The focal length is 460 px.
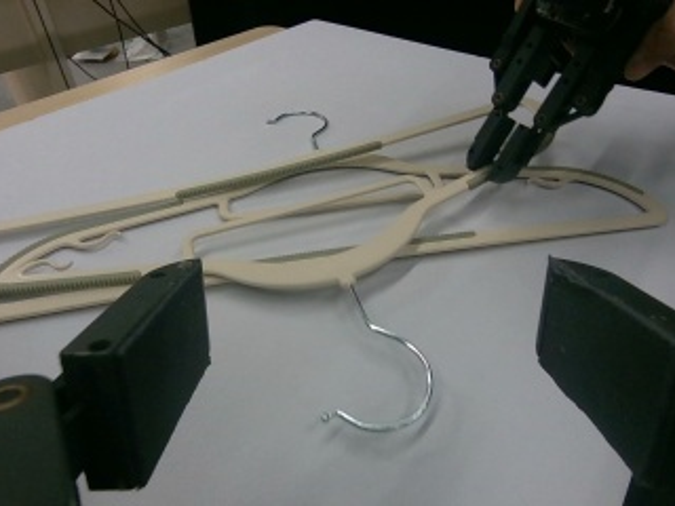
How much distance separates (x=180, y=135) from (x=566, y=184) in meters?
0.307

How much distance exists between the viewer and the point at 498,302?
9.79 inches

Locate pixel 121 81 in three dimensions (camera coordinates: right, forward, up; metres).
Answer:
(-0.246, 0.519, 0.196)

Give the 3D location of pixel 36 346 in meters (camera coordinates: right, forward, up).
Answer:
(-0.147, 0.222, -0.046)

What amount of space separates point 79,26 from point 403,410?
1.714 meters

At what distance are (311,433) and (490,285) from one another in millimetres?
131

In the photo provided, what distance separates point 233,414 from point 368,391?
60 millimetres

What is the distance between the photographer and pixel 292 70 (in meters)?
0.496

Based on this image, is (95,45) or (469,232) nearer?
(469,232)

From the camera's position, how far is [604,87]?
25.5 cm

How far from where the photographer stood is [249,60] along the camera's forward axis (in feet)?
1.696

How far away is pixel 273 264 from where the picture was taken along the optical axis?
26.0 cm

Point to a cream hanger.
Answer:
(334, 264)

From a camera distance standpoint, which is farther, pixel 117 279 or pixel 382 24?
pixel 382 24

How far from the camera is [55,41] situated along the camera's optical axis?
142.4 centimetres

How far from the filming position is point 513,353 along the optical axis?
0.224 m

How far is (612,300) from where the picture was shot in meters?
0.079

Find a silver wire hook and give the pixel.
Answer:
[431,384]

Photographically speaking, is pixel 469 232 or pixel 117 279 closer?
pixel 117 279
